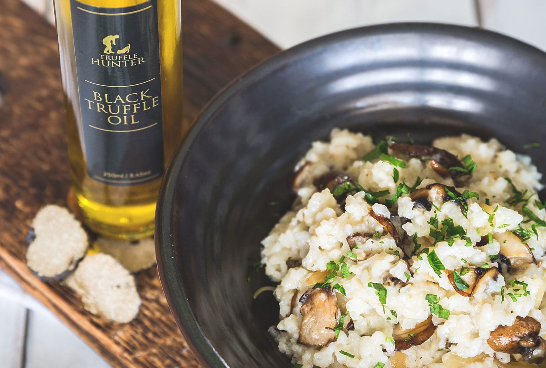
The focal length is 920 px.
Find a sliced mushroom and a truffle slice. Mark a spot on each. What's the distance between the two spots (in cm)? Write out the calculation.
Sliced mushroom: at (432, 155), depth ≈ 37.4 cm
Truffle slice: at (105, 288), depth ≈ 38.2 cm
Difference in the image plane ≈ 14.5 cm
Depth difference = 38.2 − 37.4 = 0.8 cm
Total distance = √(difference in the image plane² + depth difference²) = √(14.5² + 0.8²) = 14.5 cm
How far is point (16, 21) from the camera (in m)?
0.47
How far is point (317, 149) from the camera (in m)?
0.39
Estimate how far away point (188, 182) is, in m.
0.35
